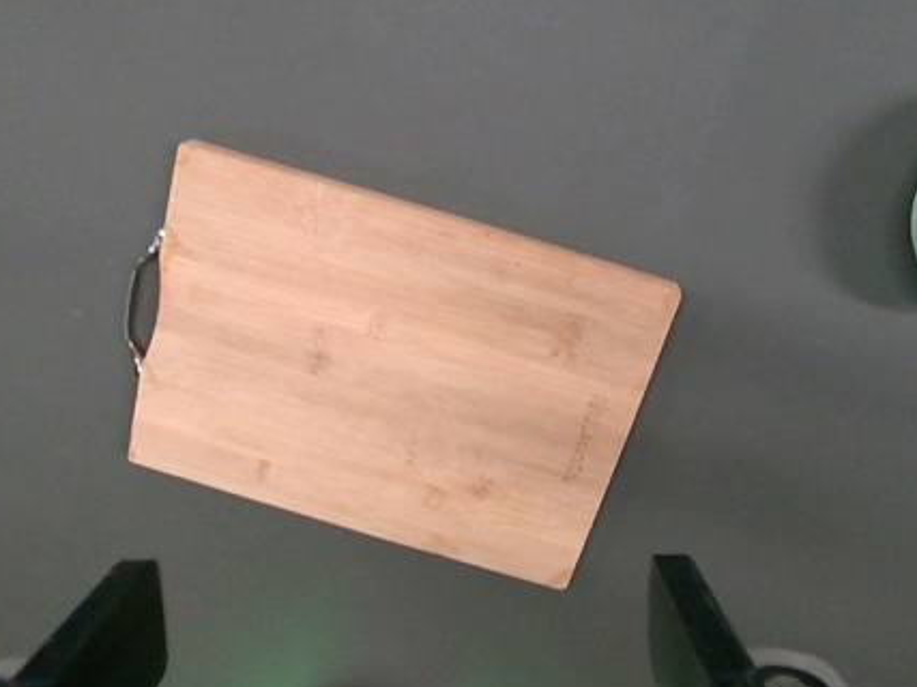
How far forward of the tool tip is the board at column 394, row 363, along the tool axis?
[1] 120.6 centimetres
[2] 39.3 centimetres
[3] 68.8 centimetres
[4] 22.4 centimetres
2

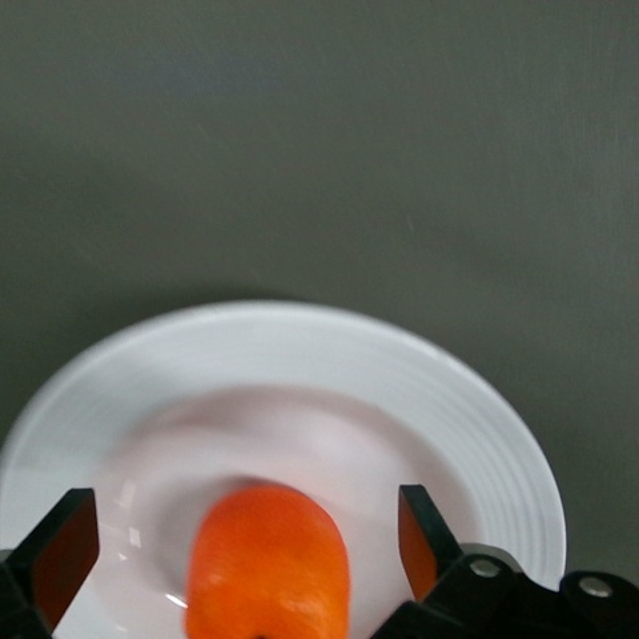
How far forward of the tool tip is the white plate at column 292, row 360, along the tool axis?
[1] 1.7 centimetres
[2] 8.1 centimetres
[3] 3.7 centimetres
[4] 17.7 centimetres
1

